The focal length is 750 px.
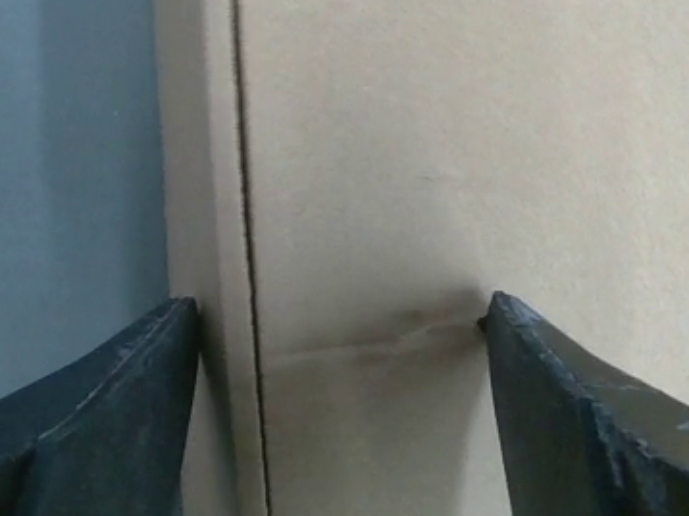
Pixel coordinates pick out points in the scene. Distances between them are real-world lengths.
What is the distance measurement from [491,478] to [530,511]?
0.093 feet

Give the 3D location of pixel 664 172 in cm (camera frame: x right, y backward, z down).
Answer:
(7.1, -16.7, -1.9)

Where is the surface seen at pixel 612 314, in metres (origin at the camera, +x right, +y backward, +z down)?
(0.057, -0.161, 0.012)

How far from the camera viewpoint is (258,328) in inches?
5.18

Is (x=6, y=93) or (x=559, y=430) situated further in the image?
(x=6, y=93)

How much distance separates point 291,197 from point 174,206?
1.95 inches

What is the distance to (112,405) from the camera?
99 mm

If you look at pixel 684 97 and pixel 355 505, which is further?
pixel 684 97

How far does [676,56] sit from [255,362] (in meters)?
0.12

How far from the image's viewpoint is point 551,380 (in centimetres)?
10.6

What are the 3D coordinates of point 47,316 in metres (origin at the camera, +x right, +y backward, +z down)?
(-0.069, -0.175, 0.014)

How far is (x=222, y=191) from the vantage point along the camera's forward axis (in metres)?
0.13

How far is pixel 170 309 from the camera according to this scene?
13.9cm

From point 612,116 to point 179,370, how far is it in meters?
0.10

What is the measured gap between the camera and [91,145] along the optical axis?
180 mm

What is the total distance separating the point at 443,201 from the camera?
0.15m

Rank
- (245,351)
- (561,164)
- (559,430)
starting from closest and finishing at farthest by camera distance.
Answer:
(559,430) < (245,351) < (561,164)

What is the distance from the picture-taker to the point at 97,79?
7.10 inches

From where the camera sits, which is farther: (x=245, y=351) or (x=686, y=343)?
(x=686, y=343)

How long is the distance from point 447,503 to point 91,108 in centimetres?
12.1

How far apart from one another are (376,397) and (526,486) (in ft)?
0.10

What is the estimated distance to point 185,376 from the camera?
0.14m

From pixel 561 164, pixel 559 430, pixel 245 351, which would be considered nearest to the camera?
pixel 559 430
